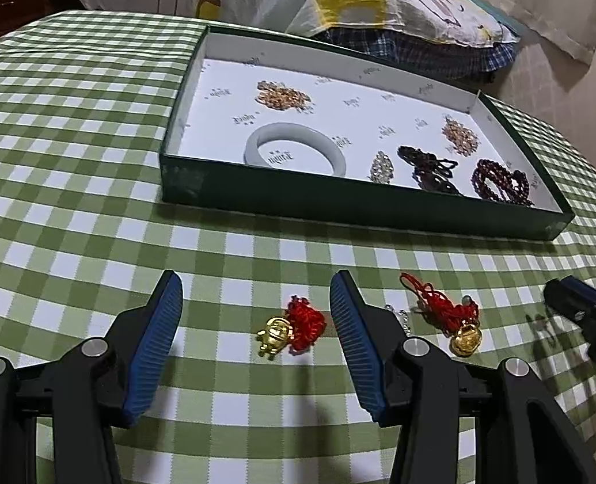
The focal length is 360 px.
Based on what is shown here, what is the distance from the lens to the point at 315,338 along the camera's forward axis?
161 mm

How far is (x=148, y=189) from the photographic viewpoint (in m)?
0.192

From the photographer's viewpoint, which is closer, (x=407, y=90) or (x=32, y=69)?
(x=32, y=69)

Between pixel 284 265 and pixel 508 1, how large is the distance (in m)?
1.734

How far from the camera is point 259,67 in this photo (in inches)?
12.61

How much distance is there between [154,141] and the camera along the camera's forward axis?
0.218 m

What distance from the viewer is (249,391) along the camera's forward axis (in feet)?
0.463

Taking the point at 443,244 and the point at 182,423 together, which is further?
the point at 443,244

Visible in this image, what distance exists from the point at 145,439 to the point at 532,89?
6.256 ft

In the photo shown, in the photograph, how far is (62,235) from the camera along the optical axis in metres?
0.156

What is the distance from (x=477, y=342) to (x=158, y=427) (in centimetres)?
16.6

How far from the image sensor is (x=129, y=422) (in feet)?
0.213

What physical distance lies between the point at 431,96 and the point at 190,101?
0.276 m

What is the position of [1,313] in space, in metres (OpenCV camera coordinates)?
(-0.134, 0.040, 0.120)

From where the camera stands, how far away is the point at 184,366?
5.49 inches

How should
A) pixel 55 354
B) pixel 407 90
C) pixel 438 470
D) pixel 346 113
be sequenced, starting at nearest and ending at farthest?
1. pixel 438 470
2. pixel 55 354
3. pixel 346 113
4. pixel 407 90

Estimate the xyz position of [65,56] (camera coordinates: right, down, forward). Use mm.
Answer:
(-229, -180, 262)

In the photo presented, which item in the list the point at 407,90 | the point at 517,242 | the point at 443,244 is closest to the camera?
the point at 443,244

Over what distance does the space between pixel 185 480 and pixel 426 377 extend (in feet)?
0.328

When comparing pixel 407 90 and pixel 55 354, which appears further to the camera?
pixel 407 90

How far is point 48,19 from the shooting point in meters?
0.351

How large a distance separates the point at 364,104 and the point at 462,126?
0.423 feet

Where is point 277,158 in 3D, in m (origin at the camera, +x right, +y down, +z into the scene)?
(-0.013, -0.057, 0.237)
